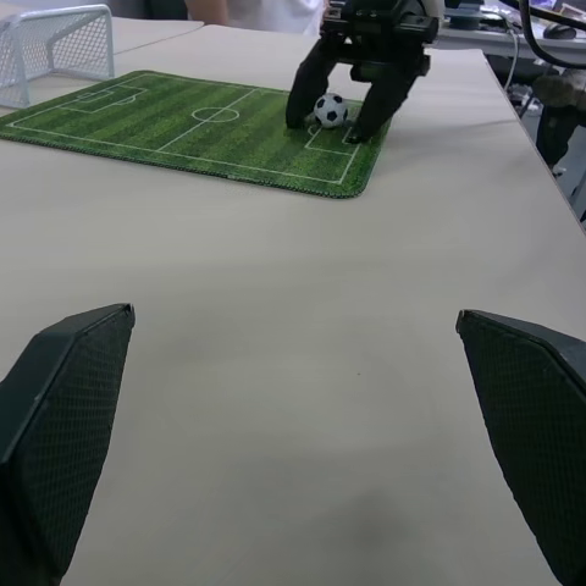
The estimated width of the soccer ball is 2 cm.
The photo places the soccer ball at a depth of 31 cm.
